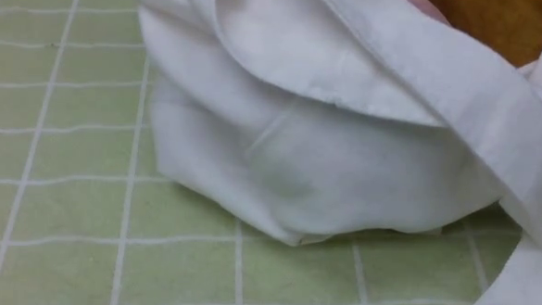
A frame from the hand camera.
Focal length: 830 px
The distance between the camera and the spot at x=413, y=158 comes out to 26.6 centimetres.
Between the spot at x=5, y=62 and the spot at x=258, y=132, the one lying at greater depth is the spot at x=5, y=62.
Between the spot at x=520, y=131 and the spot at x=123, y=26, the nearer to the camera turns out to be the spot at x=520, y=131.
